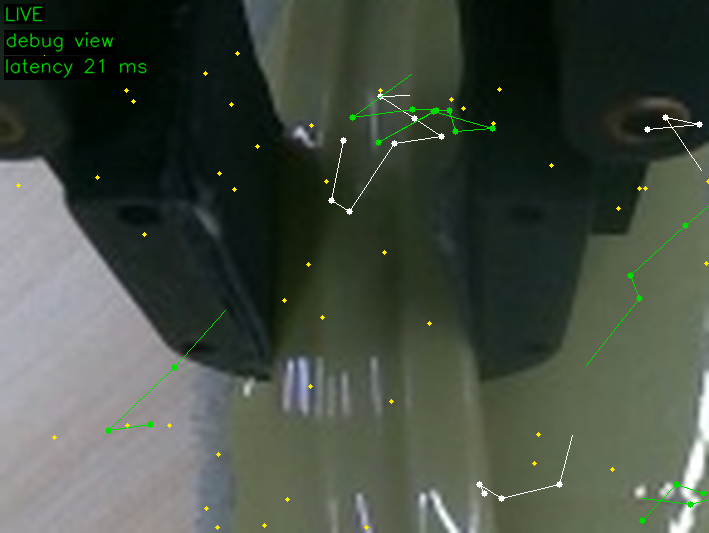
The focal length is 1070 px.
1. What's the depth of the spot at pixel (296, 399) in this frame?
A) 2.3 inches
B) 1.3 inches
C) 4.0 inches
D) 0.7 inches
C) 4.0 inches
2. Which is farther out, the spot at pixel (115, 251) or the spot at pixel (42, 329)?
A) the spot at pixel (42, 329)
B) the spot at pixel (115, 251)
A) the spot at pixel (42, 329)
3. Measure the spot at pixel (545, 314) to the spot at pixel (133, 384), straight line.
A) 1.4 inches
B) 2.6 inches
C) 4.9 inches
C) 4.9 inches
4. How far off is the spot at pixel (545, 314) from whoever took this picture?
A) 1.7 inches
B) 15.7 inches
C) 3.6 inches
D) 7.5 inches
C) 3.6 inches
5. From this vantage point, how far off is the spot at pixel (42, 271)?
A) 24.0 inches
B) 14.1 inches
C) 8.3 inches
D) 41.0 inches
C) 8.3 inches
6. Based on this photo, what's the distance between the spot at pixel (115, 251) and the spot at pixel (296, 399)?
1.0 inches
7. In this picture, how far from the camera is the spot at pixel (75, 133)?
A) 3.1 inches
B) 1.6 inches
A) 3.1 inches
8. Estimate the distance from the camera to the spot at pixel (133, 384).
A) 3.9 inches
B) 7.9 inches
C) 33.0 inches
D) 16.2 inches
B) 7.9 inches
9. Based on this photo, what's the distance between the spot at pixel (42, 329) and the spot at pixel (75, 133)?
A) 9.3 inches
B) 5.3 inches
B) 5.3 inches
